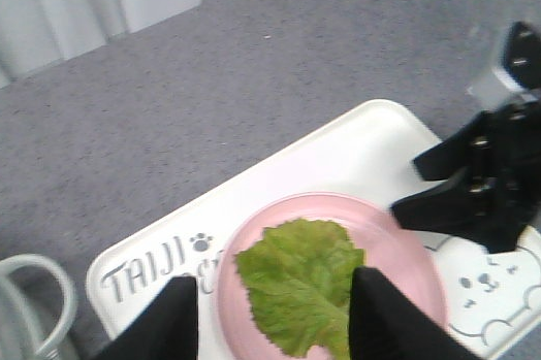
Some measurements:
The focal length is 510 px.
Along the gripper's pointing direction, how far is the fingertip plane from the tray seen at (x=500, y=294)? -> 0.286 m
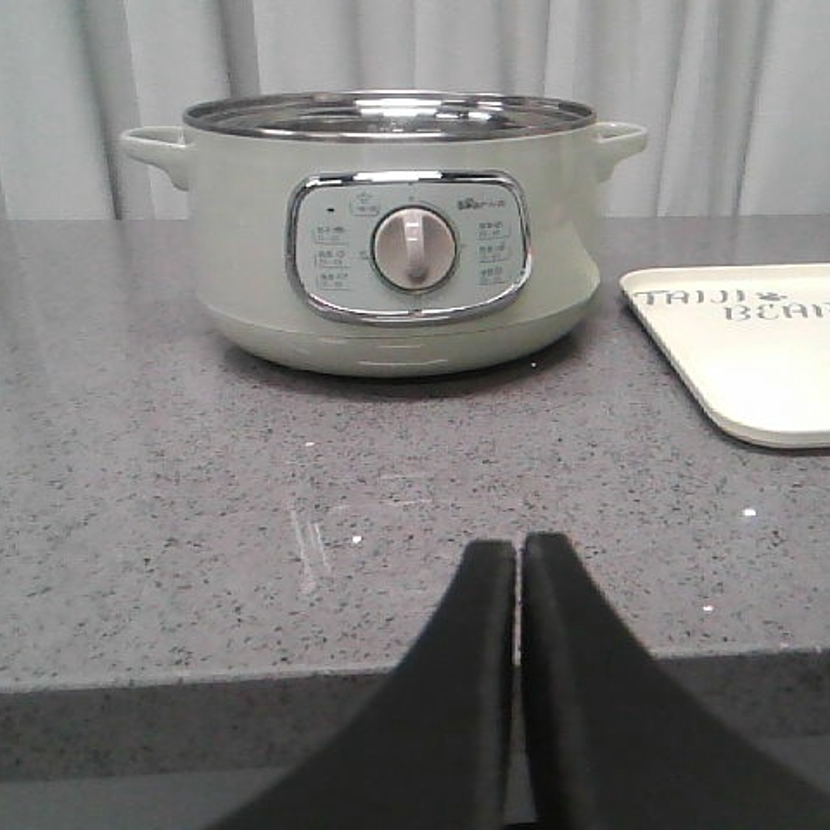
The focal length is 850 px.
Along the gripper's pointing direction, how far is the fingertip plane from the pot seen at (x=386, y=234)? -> 0.300 m
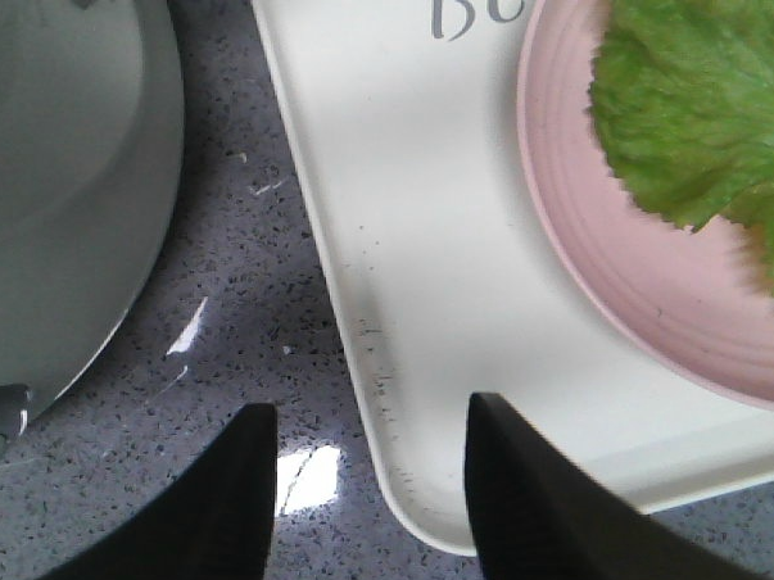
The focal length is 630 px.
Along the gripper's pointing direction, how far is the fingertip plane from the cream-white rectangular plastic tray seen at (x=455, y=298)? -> 0.114 m
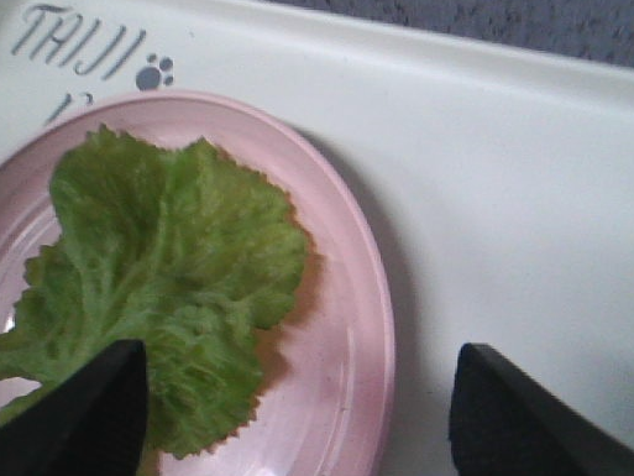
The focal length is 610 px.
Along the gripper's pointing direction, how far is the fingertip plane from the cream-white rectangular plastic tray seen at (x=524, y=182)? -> 0.107 m
